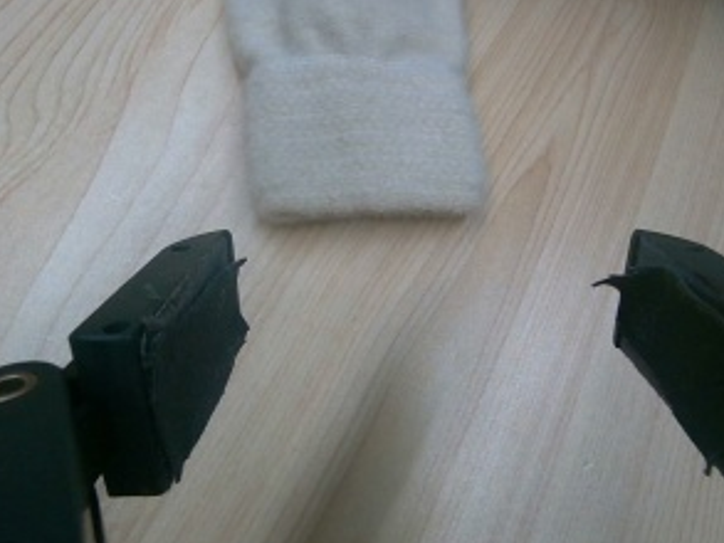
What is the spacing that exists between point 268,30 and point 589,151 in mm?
122

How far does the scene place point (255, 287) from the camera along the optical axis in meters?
0.161

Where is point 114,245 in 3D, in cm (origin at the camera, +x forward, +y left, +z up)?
(16.0, 7.2, 0.8)

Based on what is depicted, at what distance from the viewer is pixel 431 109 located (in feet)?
0.564

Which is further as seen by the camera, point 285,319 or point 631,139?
point 631,139

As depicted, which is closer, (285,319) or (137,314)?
(137,314)

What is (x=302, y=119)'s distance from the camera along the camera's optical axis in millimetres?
163

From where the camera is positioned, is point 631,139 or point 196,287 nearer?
point 196,287

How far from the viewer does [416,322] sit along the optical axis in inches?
6.40

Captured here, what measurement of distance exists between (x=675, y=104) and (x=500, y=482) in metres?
0.167

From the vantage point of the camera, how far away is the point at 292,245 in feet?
0.548

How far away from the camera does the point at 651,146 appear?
200 mm

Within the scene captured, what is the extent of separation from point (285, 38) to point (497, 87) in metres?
0.081

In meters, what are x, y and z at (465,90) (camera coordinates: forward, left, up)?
(0.184, -0.036, 0.063)

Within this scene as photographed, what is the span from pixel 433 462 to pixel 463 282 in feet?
0.182

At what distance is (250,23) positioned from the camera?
186mm

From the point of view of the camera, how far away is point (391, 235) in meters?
0.172
